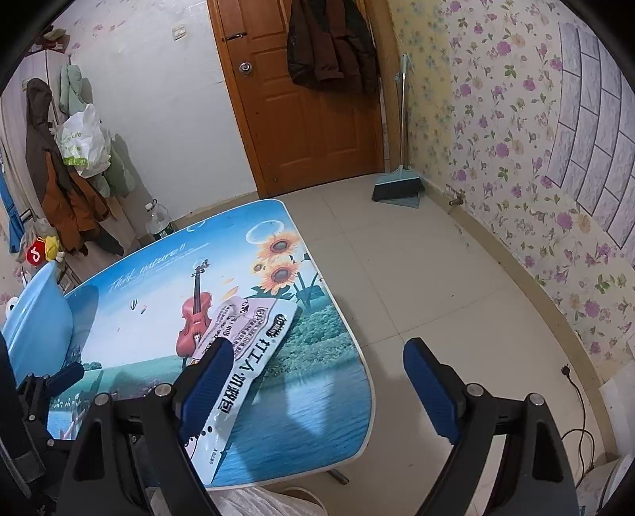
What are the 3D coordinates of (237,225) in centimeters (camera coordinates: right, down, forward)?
(-10.9, -6.2, 31.5)

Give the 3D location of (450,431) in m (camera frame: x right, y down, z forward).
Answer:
(0.043, 0.052, 0.057)

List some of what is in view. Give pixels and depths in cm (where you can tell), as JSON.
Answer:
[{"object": "plastic bag", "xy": [83, 143]}, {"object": "wooden door", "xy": [310, 99], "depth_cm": 121.7}, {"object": "water bottle", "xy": [158, 222]}]

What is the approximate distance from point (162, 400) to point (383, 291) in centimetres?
89.6

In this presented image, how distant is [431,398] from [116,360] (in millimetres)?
275

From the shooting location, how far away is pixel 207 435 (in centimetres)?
11.9

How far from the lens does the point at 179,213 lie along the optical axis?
57.46 inches

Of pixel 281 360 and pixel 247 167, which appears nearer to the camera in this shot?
pixel 281 360

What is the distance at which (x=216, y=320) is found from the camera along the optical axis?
0.644 ft

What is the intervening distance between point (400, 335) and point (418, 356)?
0.734 meters

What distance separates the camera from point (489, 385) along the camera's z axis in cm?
56.6

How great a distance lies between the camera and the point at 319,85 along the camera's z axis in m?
1.136

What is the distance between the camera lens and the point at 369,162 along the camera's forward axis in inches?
63.39

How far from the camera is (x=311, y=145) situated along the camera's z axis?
143.0 centimetres

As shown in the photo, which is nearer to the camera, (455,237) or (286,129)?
(455,237)

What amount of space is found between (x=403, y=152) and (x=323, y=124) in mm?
537

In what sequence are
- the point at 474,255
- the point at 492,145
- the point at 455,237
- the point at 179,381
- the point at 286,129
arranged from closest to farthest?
1. the point at 179,381
2. the point at 492,145
3. the point at 474,255
4. the point at 455,237
5. the point at 286,129

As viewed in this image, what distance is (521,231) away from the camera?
753mm
